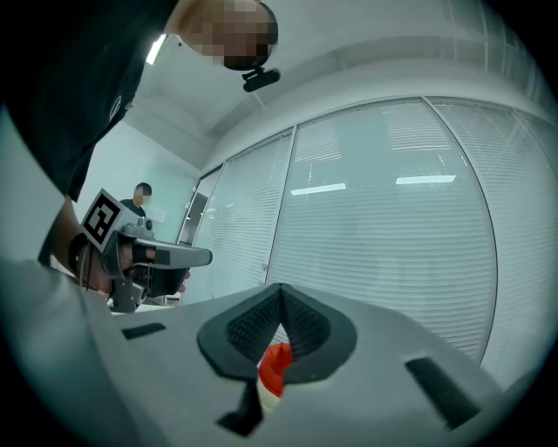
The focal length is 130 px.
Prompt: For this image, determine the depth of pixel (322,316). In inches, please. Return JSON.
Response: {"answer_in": 2.4}

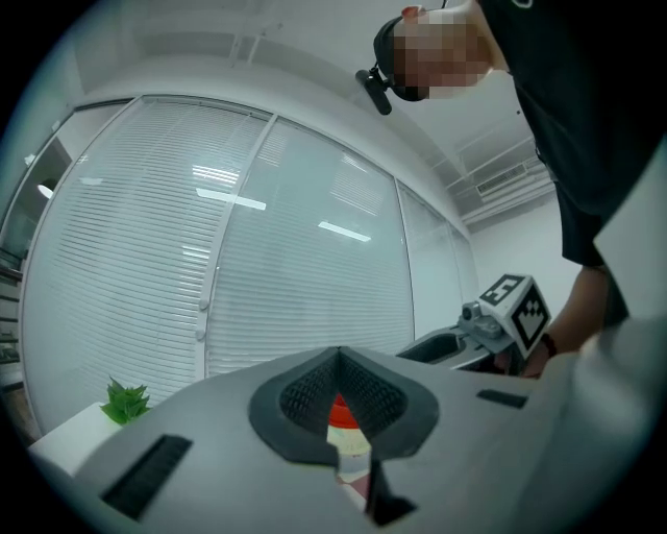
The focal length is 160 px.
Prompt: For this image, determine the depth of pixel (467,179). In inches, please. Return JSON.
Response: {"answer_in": 84.4}

